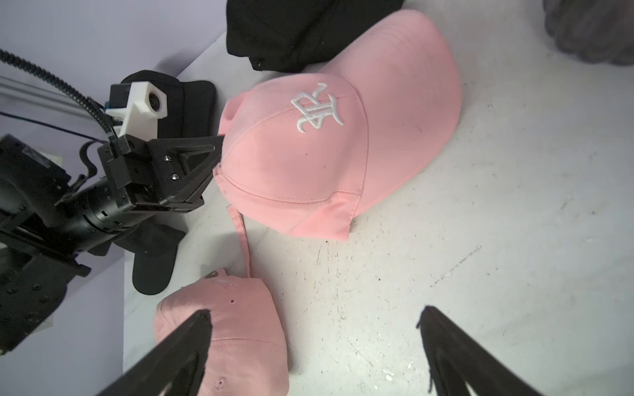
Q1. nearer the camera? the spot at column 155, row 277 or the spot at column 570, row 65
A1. I'd say the spot at column 570, row 65.

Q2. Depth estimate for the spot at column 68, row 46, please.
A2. Roughly 44.3 cm from the viewpoint.

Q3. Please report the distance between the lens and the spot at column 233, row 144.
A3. It's 17.6 cm away.

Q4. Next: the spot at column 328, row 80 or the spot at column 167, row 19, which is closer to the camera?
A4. The spot at column 328, row 80 is nearer.

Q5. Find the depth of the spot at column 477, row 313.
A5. The spot at column 477, row 313 sits about 18.9 cm away.

